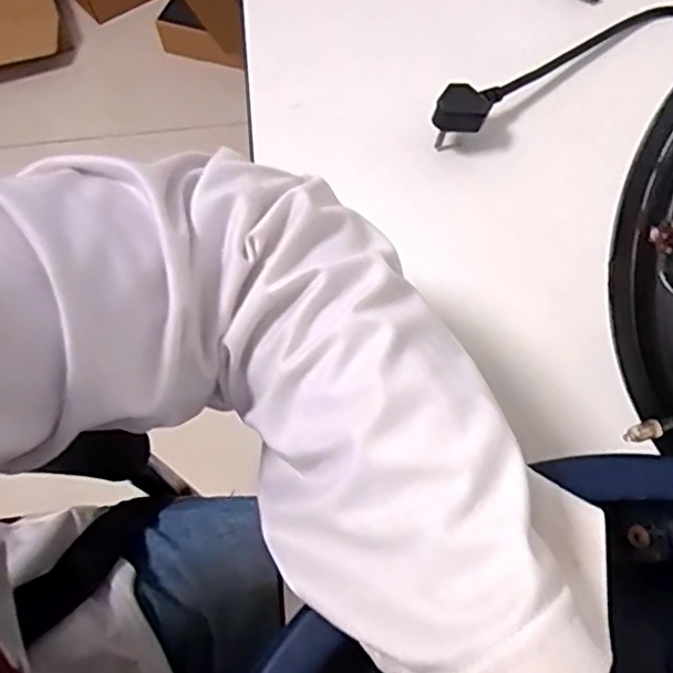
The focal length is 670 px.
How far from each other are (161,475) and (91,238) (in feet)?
1.376

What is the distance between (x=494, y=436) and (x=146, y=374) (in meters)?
0.104

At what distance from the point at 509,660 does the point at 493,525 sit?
1.23 inches

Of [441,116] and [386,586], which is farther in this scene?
[441,116]

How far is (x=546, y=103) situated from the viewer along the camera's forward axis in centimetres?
43.5

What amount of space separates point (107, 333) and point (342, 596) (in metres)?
0.099

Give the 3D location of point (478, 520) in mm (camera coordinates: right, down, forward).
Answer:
(38, 48, 178)

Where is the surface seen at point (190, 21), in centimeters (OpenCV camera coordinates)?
(-31.6, -68.8, 143.1)

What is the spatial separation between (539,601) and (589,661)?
17 mm

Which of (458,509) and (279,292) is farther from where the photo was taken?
(279,292)

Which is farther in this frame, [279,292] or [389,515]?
[279,292]

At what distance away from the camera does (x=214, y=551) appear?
1.690ft

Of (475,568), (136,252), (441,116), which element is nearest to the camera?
(475,568)

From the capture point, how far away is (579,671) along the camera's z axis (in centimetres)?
15.8

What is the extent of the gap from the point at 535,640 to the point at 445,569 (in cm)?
2.7

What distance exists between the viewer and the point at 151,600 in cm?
47.9

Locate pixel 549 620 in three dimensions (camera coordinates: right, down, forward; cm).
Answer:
(5.2, 6.8, 16.3)

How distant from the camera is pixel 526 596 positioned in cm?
16.5

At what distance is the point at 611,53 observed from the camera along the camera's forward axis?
0.449 m

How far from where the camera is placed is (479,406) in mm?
203

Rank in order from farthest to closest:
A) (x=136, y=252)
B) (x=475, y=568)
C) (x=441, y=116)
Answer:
(x=441, y=116), (x=136, y=252), (x=475, y=568)

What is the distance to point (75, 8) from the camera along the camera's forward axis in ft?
4.872

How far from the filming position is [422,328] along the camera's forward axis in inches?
8.55
